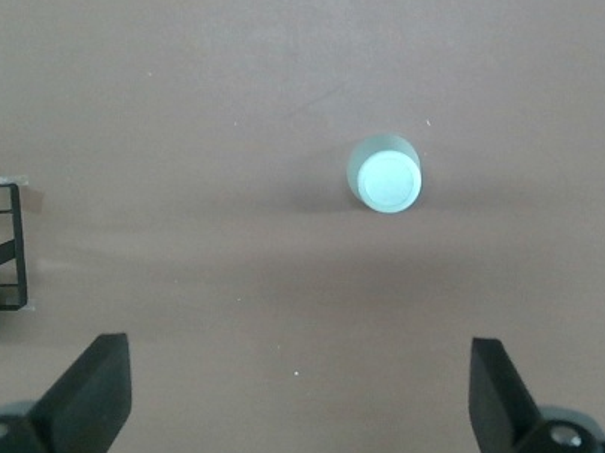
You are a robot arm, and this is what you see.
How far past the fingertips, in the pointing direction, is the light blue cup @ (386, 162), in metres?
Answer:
About 0.346 m.
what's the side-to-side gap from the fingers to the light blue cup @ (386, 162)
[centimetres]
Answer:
Right: 5.1 cm.
